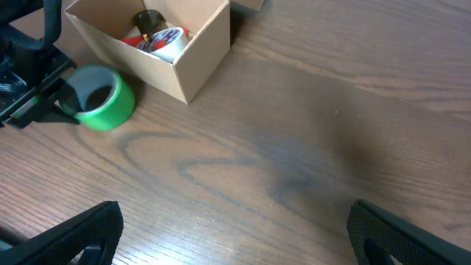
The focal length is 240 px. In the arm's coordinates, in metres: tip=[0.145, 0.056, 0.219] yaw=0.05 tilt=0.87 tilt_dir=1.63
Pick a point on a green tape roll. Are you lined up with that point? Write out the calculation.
Green tape roll: pixel (100, 107)
Where the gripper would land if lowered straight down: (235, 235)
Gap right in the image ≈ -0.181 m
Gap up in the image ≈ 0.154 m
Image right, in the arm's axes = (cos(yaw), sin(yaw)) = (cos(0.05), sin(0.05)) = (0.999, 0.050)
Image up, in the arm's axes = (-sin(yaw), cos(yaw)) = (-0.050, 0.999)
Move = gap right × image right + gap up × image up = -0.181 × (0.999, 0.050) + 0.154 × (-0.050, 0.999) = (-0.189, 0.145) m
Goal = tip + move = (0.145, 0.056) + (-0.189, 0.145) = (-0.044, 0.201) m
Distance to move = √((-0.189)² + 0.145²) = 0.238 m
Lined up (within 0.02 m)? 0.238 ≥ 0.02, so no
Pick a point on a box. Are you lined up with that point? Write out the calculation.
Box: pixel (100, 18)
Where the gripper would land if lowered straight down: (235, 235)
Gap right in the image ≈ -0.214 m
Gap up in the image ≈ 0.308 m
Image right, in the arm's axes = (cos(yaw), sin(yaw)) = (cos(0.05), sin(0.05)) = (0.999, 0.050)
Image up, in the arm's axes = (-sin(yaw), cos(yaw)) = (-0.050, 0.999)
Move = gap right × image right + gap up × image up = -0.214 × (0.999, 0.050) + 0.308 × (-0.050, 0.999) = (-0.229, 0.297) m
Goal = tip + move = (0.145, 0.056) + (-0.229, 0.297) = (-0.084, 0.353) m
Distance to move = √((-0.229)² + 0.297²) = 0.375 m
Lined up (within 0.02 m)? 0.375 ≥ 0.02, so no
